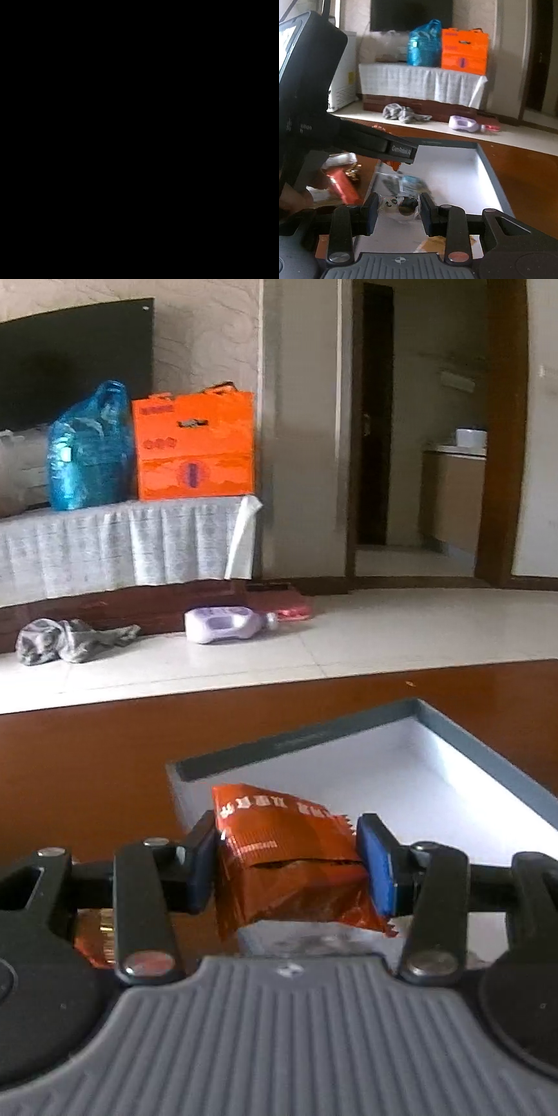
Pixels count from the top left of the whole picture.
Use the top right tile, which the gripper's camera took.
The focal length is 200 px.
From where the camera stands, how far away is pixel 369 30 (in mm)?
2173

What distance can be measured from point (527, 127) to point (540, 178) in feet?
7.382

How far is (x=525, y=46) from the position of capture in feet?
6.204

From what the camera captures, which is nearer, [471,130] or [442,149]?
[442,149]

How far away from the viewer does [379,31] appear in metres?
2.152

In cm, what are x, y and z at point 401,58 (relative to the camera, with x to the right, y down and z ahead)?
(-19.1, -95.6, 221.6)

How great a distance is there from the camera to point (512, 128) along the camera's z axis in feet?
7.190

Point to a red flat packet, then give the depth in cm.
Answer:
[341, 188], 29.0 cm

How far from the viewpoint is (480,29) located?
5.202 ft

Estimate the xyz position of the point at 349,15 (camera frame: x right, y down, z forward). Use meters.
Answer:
(-0.879, -1.672, 2.176)

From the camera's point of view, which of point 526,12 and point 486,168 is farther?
point 526,12

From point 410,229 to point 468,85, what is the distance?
1.796 metres

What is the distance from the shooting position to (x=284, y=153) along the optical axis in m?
0.102

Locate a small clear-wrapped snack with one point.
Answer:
(400, 206)

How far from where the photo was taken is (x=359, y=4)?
208.9cm

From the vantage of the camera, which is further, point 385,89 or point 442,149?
point 385,89

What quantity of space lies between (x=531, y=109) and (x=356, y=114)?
303.2cm

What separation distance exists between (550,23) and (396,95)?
3.376 m

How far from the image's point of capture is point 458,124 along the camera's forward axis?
1871 millimetres
